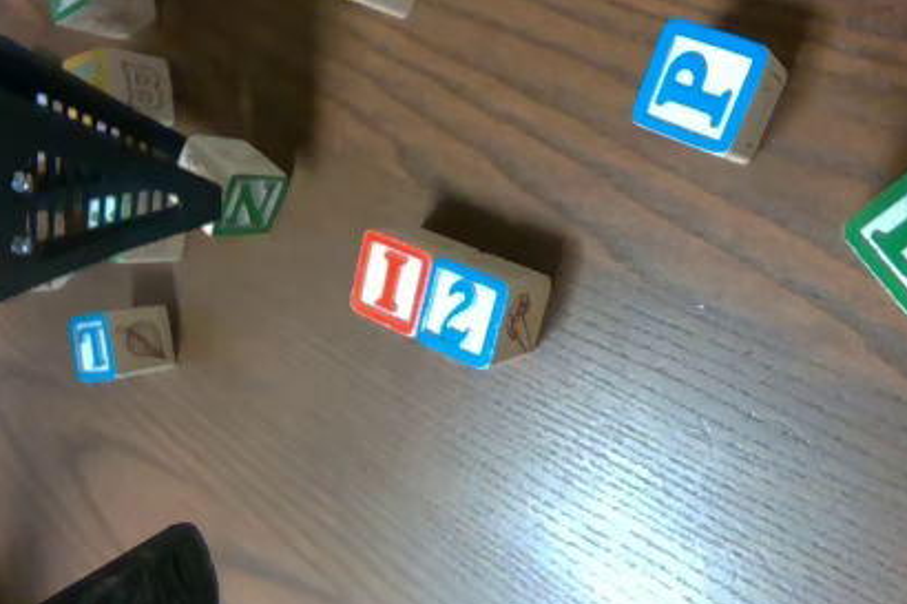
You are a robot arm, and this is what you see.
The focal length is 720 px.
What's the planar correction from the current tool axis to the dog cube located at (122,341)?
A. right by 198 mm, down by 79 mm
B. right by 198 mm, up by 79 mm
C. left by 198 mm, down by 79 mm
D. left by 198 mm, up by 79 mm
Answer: C.
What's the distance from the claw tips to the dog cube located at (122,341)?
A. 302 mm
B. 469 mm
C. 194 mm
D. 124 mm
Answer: A.
